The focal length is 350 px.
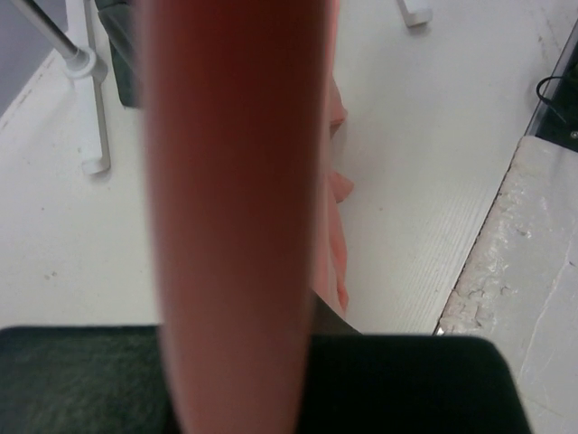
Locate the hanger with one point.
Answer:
(234,182)

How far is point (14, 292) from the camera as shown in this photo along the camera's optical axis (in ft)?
1.542

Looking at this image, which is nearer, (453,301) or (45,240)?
(453,301)

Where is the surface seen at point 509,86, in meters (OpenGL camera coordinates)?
(0.284, 0.176, -0.459)

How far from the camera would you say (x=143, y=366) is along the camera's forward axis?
3.3 centimetres

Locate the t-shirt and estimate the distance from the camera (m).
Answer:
(336, 191), 0.439 m

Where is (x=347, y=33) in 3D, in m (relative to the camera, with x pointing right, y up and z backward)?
(0.077, 0.272, -0.510)

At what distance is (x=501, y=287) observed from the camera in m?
0.393

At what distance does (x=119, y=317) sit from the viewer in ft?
1.455

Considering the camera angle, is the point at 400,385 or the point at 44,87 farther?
the point at 44,87

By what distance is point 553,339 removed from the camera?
374 mm

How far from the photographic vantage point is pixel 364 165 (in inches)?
17.92

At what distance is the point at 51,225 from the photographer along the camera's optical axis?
489mm

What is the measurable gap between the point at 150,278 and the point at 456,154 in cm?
42.2

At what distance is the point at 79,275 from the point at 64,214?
3.66 inches

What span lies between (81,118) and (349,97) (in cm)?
38.7

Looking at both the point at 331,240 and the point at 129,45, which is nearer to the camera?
the point at 129,45

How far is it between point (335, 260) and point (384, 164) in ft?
0.465

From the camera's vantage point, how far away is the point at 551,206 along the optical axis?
0.409 meters
